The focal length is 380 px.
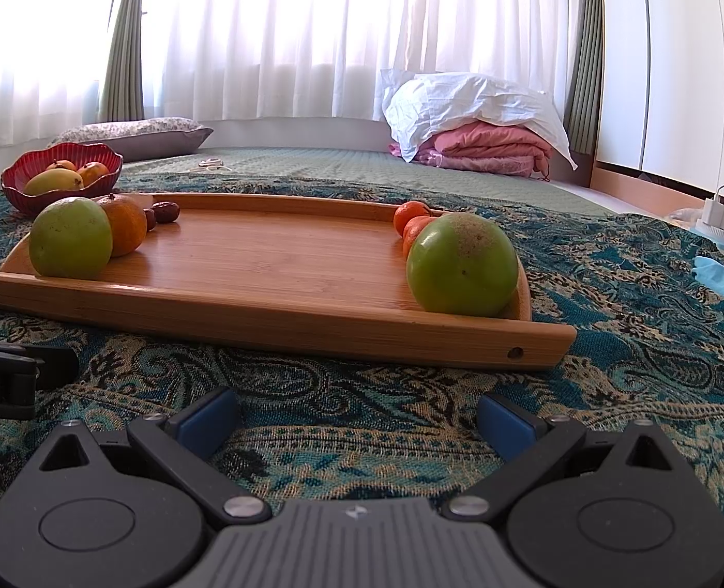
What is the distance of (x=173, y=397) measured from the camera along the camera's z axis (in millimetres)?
145

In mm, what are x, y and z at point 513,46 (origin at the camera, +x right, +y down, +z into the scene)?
(727, -1194, 1472)

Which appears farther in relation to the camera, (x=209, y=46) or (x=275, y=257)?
(x=209, y=46)

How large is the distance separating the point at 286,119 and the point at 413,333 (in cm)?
173.0

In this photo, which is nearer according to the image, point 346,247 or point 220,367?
point 220,367

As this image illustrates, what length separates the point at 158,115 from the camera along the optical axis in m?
1.59

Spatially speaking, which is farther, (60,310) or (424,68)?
(424,68)

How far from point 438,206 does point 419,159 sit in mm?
971

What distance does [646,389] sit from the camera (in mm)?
158

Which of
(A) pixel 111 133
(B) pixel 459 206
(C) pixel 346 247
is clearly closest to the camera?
(C) pixel 346 247

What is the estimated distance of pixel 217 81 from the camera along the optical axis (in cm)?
154.0

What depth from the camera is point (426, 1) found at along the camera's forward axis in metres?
1.39

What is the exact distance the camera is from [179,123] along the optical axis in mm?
1266

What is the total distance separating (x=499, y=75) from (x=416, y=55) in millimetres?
411

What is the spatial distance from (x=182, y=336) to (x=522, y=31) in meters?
2.00

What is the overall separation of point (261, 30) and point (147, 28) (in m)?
0.61

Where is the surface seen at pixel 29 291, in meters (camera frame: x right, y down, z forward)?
(-0.199, -0.003, 0.168)

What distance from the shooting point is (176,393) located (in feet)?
0.48

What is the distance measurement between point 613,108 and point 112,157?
1.79 metres

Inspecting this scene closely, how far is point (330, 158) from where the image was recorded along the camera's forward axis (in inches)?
50.52

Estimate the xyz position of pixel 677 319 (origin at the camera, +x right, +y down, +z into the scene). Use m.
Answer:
(0.270, 0.019, 0.248)

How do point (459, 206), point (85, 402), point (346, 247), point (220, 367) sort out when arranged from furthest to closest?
1. point (459, 206)
2. point (346, 247)
3. point (220, 367)
4. point (85, 402)

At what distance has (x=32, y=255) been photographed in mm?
173
